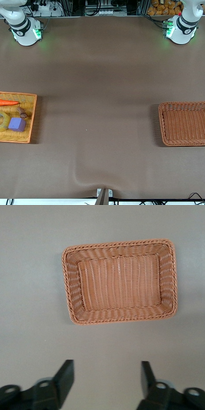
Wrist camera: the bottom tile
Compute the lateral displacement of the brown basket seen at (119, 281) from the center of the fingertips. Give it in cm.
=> 1.3 centimetres right
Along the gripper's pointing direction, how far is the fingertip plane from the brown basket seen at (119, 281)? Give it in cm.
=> 43.2 centimetres
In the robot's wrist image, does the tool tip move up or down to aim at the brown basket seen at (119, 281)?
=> up
